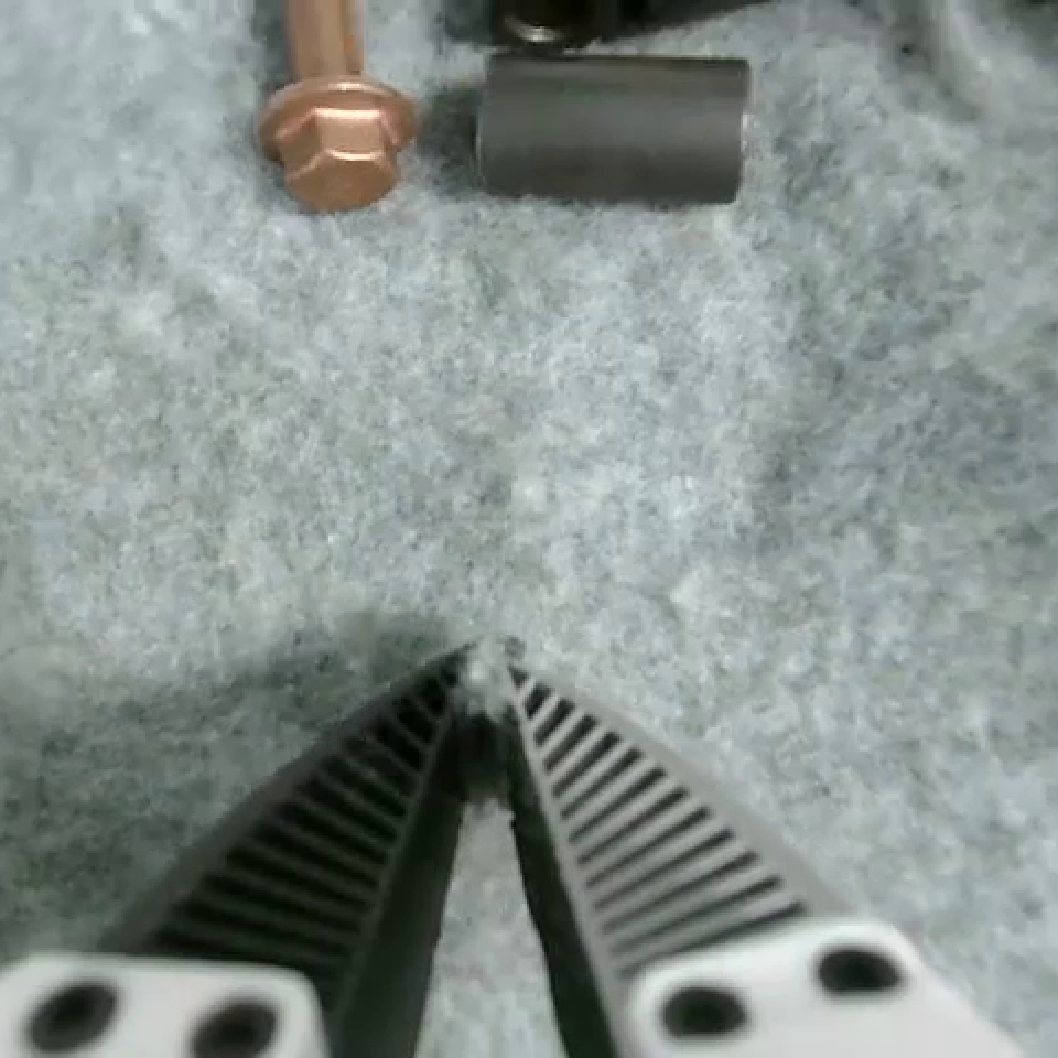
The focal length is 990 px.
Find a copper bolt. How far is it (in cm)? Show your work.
Location: (336, 126)
Opposite edges: (317, 207), (356, 44)
Span in the image = √((356 − 317)² + (207 − 44)²) = 168 px
True span ≈ 2.3 cm
Distance = focal length × true span ÷ span in the image = 990 × 2.3 ÷ 168 = 13.6 cm
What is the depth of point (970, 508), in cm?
14.0
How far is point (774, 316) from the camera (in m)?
0.14
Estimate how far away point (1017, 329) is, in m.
0.14
